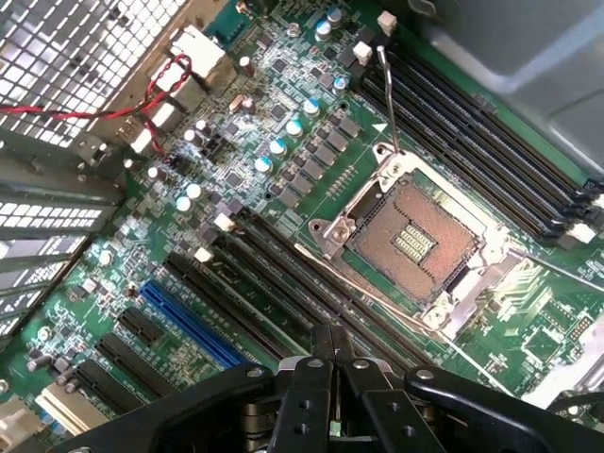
The physical width of the bare processor socket comes out to 0.06 m.
As the crow flies, the motherboard at x=284, y=170 to the bare processor socket at x=411, y=241 is 0.08 m.
The bare processor socket sits 0.21 m from the camera.
The motherboard has a depth from the camera of 0.21 m.
